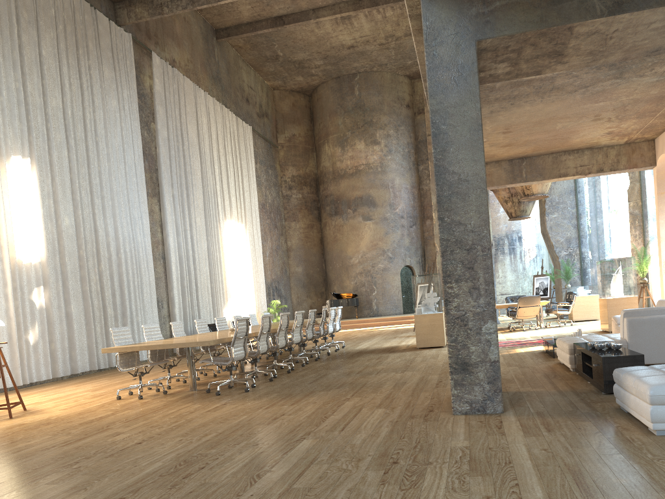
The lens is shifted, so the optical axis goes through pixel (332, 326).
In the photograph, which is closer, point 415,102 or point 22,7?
point 22,7

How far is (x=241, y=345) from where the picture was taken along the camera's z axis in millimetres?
8042

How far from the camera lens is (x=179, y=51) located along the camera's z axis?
18.2 meters

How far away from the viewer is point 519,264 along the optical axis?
82.8 ft

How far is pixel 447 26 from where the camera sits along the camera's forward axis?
16.4 ft

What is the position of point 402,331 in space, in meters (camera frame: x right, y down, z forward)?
(2.34, 0.15, 19.15)

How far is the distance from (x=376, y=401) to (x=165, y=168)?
12734mm

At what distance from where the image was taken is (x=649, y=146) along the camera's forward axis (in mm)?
11559

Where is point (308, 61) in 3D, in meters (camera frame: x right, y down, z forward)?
(-1.02, -11.39, 24.51)

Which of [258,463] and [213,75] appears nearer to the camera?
[258,463]

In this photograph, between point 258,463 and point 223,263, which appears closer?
point 258,463

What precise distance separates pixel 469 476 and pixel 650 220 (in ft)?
73.3

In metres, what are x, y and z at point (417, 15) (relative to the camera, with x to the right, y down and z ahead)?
(0.84, -3.06, 5.61)

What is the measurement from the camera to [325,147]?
2732cm

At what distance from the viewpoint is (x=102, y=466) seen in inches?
173

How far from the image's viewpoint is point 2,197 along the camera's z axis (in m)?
10.4

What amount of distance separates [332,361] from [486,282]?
6.13m

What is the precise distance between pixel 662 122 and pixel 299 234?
19152 millimetres

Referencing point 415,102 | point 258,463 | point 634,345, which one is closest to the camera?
point 258,463

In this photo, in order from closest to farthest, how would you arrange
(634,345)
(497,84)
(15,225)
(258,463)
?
1. (258,463)
2. (634,345)
3. (497,84)
4. (15,225)

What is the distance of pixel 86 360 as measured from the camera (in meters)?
12.5

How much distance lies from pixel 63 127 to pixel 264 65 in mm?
14420

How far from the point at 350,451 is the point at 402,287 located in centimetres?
2312
